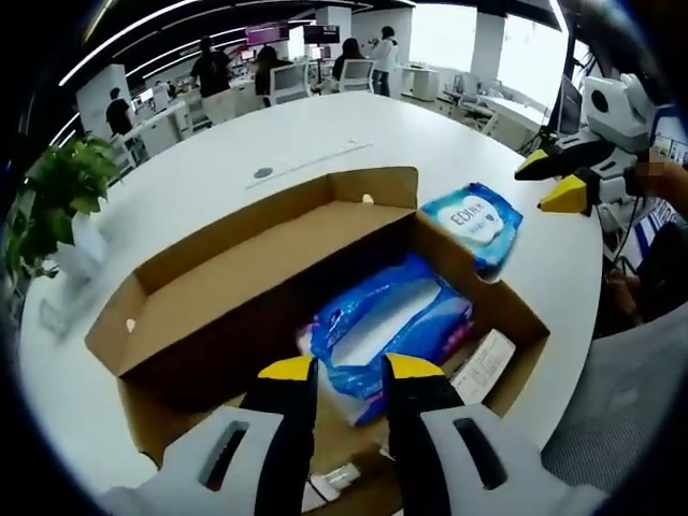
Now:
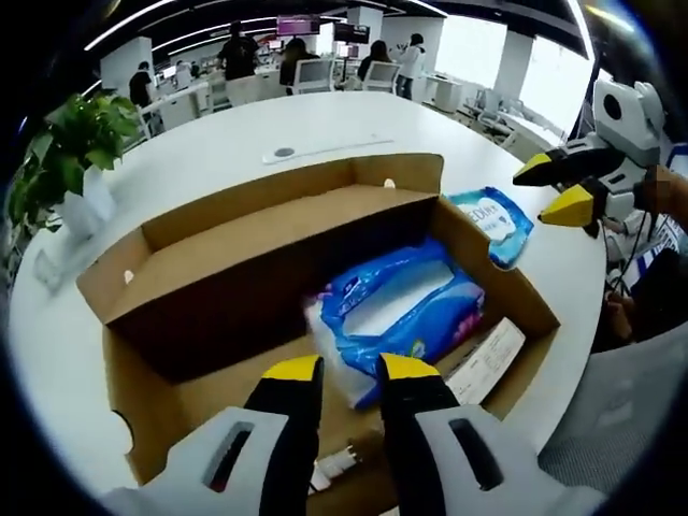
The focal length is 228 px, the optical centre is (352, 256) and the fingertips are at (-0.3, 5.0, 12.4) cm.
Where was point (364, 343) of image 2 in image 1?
[353, 372]
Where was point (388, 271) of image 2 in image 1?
[369, 300]
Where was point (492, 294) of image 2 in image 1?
[480, 304]
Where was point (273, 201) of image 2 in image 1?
[257, 229]
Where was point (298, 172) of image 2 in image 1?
[278, 196]
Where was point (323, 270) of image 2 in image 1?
[310, 299]
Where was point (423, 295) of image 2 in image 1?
[407, 317]
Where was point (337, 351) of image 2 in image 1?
[329, 380]
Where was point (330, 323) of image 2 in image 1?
[319, 355]
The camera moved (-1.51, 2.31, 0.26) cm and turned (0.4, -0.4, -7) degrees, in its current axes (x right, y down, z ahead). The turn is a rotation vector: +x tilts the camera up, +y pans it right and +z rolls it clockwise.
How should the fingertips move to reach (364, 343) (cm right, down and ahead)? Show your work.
In image 1: (353, 372)
Lens distortion: too large to triangulate
Estimated depth ≈ 13.4 cm
Right of the camera ≈ 0.8 cm
Down from the camera ≈ 5.4 cm
From the fingertips = (right, down, depth) - fingertips = (0.8, 5.4, 13.4) - (-0.3, 5.0, 12.4) = (1.1, 0.4, 1.0) cm
Between the fingers? maybe
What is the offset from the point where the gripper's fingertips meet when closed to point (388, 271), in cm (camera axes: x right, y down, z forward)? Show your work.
In image 1: (369, 300)
Lens distortion: small
With the camera's turn undone = (369, 300) rotated by (-0.4, 0.4, 7) degrees = (365, 304)
Disparity in y = 304 - 271 = 33 px
Pixels from centre = 304 - 256 = 48 px
Depth = (focal length × move down - pixels from centre × move ahead) / disparity = (228 × 2.31 - 48 × 0.26) / 33 = (526.68 - 12.48) / 33 = 514.2 / 33 = 15.6 cm
Right of the camera = (x - centre x) × depth / focal length = (388 - 352) × 15.6 / 228 = 2.5 cm
Down from the camera = (y - centre y) × depth / focal length = (271 - 256) × 15.6 / 228 = 1.0 cm
From the fingertips = (right, down, depth) - fingertips = (2.5, 1.0, 15.6) - (-0.3, 5.0, 12.4) = (2.8, -4.0, 3.2) cm
Between the fingers? no
